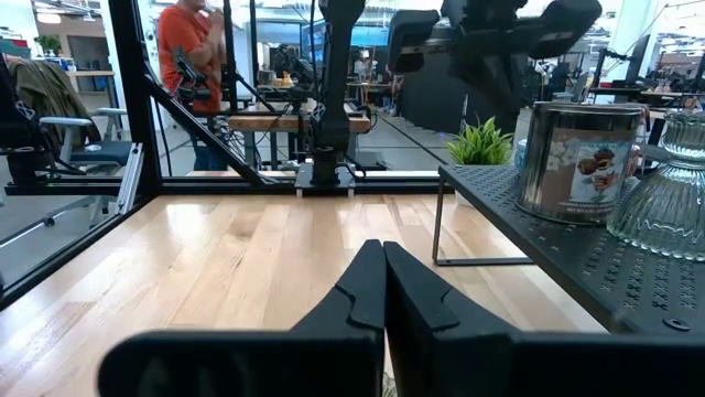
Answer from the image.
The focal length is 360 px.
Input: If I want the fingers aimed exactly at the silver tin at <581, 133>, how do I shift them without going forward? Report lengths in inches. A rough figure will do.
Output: 6 inches to the right and 0 inches up.
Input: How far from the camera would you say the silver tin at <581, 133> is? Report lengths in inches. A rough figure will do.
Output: 10 inches.
